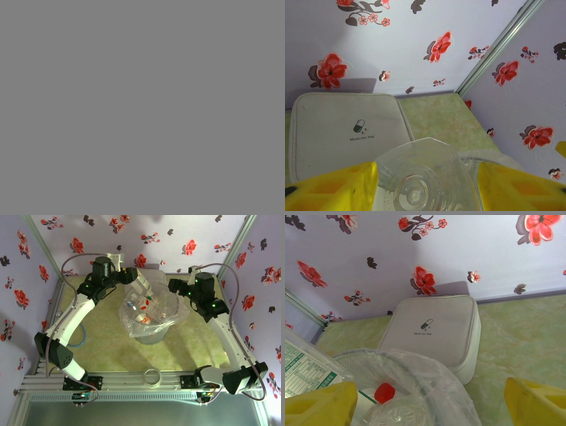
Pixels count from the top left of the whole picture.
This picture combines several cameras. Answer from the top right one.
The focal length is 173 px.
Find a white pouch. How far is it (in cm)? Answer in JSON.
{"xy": [342, 132], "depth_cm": 37.6}
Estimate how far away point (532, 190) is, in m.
0.065
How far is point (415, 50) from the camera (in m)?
0.528
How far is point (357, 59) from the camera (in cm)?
45.3
